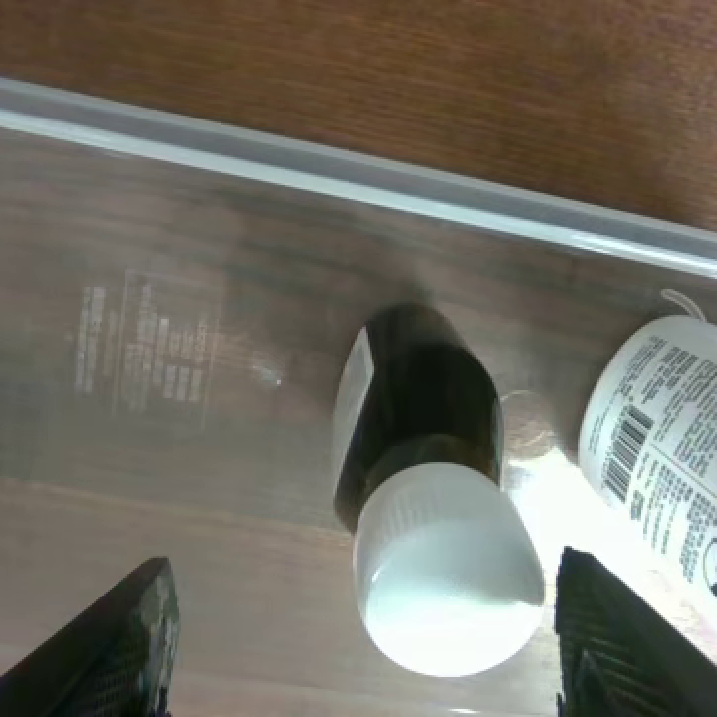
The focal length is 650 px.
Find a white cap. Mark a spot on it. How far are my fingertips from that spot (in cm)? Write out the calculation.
Where the fingertips would meet: at (341, 593), depth ≈ 9.5 cm
White cap: at (449, 574), depth ≈ 10.5 cm
Ahead = object depth - fingertip depth = 10.5 - 9.5 = 1.0 cm
Right of the fingertips ≈ 1.7 cm
Down from the fingertips ≈ 0.1 cm
Total distance = √(ahead² + right² + down²) = √(1.0² + 1.7² + 0.1²) = 2.0 cm
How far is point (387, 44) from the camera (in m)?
0.183
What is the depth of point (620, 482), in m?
0.183
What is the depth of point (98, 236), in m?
0.195
